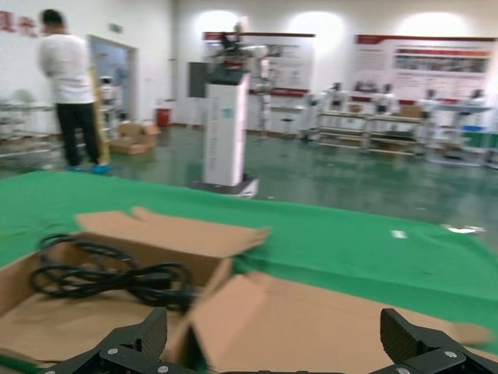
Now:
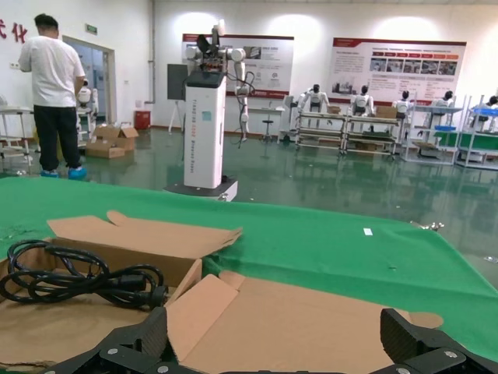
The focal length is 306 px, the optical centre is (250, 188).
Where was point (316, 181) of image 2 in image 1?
[336, 181]
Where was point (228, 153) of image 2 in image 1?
[247, 150]
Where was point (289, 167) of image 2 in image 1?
[309, 166]
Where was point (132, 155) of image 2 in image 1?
[153, 152]
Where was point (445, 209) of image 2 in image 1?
[472, 212]
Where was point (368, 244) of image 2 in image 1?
[400, 247]
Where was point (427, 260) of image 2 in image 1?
[465, 266]
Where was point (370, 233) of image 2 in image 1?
[404, 236]
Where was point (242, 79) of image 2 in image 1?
[262, 76]
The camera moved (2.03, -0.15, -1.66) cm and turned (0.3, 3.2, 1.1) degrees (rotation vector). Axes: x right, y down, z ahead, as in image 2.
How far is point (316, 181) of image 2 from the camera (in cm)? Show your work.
In image 1: (336, 181)
Lens distortion: small
Corrected for the turn = (336, 181) rotated by (-0.3, -3.2, -1.1) degrees = (318, 181)
Parallax in x = 318 − 316 = 2 px, too small to triangulate
Depth by eye ≈ 402.1 cm
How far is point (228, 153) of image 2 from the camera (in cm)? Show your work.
In image 1: (247, 150)
Lens distortion: small
Corrected for the turn = (247, 150) rotated by (-0.3, -3.2, -1.1) degrees = (229, 152)
Parallax in x = 229 − 228 = 1 px, too small to triangulate
Depth by eye ≈ 531.1 cm
